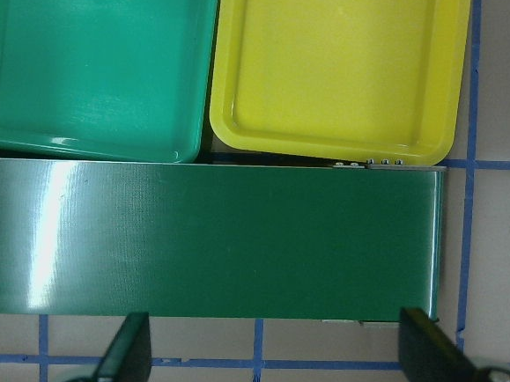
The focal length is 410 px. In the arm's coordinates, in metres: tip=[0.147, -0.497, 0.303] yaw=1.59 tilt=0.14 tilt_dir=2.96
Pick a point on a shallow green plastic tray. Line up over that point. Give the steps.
Shallow green plastic tray: pixel (90, 50)
Going straight down, the gripper lands at: (248, 237)
Gap right in the image ≈ -0.167 m
Gap up in the image ≈ 0.203 m
Image right, in the arm's axes = (cos(yaw), sin(yaw)) = (cos(1.59), sin(1.59)) = (-0.019, 1.000)
Image up, in the arm's axes = (-sin(yaw), cos(yaw)) = (-1.000, -0.019)
Move = gap right × image right + gap up × image up = -0.167 × (-0.019, 1.000) + 0.203 × (-1.000, -0.019) = (-0.200, -0.171) m
Target = tip + move = (0.147, -0.497) + (-0.200, -0.171) = (-0.053, -0.668) m
Distance to move = √((-0.200)² + (-0.171)²) = 0.263 m
Lined up before moving (within 0.02 m)? 0.263 ≥ 0.02, so no
